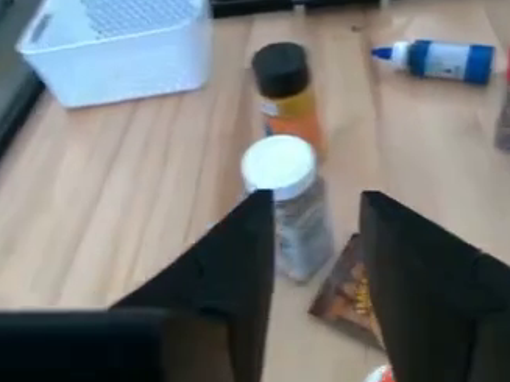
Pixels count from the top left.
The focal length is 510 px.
Prompt: how much do we shift the wrist sideways to center the fingers on the white-lidded jar at pixel (286, 203)
I need it in cm.
Response: Left: 0.4 cm.

Prompt: What is the distance between the camera and the white-lidded jar at pixel (286, 203)?
a. 30.5 cm
b. 63.7 cm
Response: a

